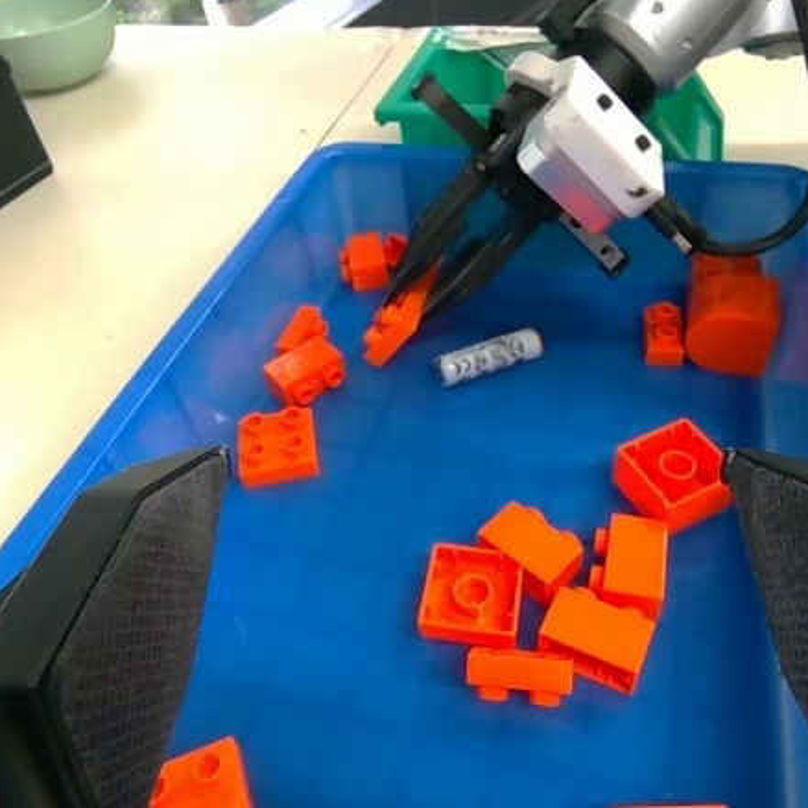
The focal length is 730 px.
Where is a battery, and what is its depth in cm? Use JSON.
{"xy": [499, 353], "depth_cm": 30.8}
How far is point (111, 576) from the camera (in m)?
0.07
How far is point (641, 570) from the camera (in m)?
0.22
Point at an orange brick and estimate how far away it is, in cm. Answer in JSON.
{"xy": [548, 552], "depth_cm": 23.2}
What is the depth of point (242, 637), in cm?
23.7
